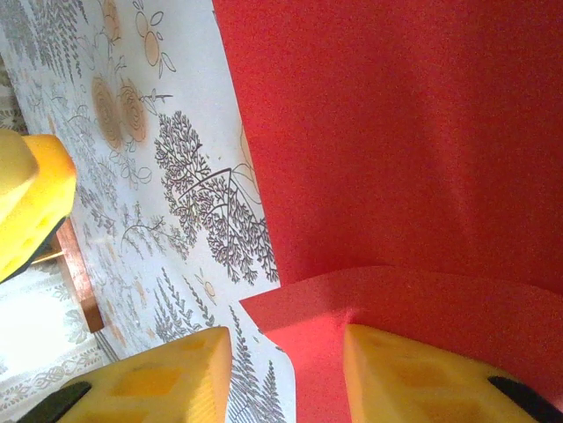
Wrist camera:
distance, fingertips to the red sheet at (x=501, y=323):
5.2 centimetres.
